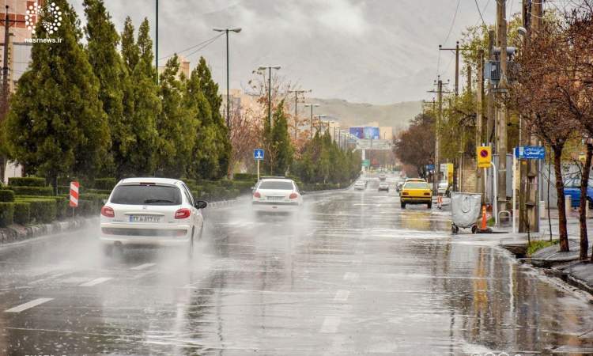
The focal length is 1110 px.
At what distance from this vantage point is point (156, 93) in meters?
51.6

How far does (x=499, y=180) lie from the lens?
40562 millimetres

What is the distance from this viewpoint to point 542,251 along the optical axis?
24891 mm

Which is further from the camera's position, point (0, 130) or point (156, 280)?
point (0, 130)

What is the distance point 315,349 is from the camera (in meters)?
10.4

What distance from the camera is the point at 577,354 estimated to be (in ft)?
34.0

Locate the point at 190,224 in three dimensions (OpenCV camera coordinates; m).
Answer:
(-2.14, 0.93, 22.34)

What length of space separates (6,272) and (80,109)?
21.6 meters

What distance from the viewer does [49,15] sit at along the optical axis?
128 ft

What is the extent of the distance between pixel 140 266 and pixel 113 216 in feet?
6.59

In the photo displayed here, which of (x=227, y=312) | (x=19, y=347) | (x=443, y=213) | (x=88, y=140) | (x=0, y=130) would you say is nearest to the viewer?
(x=19, y=347)

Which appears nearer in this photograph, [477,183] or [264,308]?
[264,308]

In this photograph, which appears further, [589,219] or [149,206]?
[589,219]

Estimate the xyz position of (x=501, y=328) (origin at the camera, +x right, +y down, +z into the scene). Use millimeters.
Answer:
(2247, 1650, 12141)

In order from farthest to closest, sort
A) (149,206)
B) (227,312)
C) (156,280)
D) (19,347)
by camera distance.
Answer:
1. (149,206)
2. (156,280)
3. (227,312)
4. (19,347)

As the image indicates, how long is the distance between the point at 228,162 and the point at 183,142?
57.7ft

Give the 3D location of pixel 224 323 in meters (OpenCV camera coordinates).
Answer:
(-0.80, 1.60, 12.21)

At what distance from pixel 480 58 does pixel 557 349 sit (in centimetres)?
4729

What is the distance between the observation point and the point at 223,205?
62.8m

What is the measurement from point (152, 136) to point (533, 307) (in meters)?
36.7

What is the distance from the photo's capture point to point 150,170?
49.9 metres

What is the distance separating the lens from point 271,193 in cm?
4591

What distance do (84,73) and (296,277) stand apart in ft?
77.5
